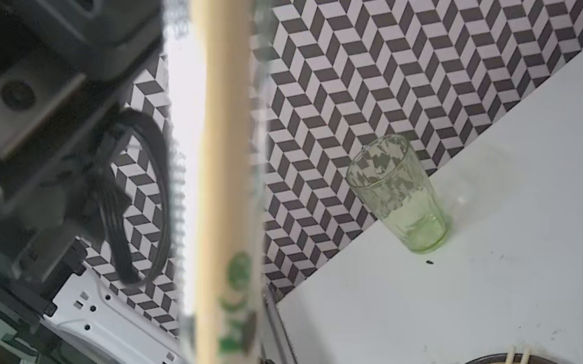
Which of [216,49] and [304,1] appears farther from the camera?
[304,1]

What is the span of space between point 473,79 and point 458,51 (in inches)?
1.93

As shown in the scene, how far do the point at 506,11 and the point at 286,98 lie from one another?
315 mm

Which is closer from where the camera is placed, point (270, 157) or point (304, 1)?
point (304, 1)

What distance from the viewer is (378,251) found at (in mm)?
673

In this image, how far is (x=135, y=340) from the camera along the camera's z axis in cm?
42.7

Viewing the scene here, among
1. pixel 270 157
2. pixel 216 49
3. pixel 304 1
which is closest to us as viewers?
pixel 216 49

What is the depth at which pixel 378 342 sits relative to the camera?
56.1 centimetres

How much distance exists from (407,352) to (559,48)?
1.613ft

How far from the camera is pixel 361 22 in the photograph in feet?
2.19

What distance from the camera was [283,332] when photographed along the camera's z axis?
66.4 centimetres

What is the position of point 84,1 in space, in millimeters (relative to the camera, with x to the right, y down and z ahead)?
(-35, -28, 75)

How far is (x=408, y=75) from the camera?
71.4 centimetres

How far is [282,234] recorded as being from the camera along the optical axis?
0.74 meters

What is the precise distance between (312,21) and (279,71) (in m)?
0.07

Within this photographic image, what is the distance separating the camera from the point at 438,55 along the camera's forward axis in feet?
2.35

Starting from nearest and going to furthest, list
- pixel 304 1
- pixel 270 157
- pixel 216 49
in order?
pixel 216 49
pixel 304 1
pixel 270 157

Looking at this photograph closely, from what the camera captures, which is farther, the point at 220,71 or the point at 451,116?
the point at 451,116

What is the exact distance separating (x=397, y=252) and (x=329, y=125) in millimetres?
198

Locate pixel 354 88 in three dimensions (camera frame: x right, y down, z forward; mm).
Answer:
(83, -120, 697)

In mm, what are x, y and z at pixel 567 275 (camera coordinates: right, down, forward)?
(266, 91, 499)

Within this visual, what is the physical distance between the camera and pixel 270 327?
68.9cm

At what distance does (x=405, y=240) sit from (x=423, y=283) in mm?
55
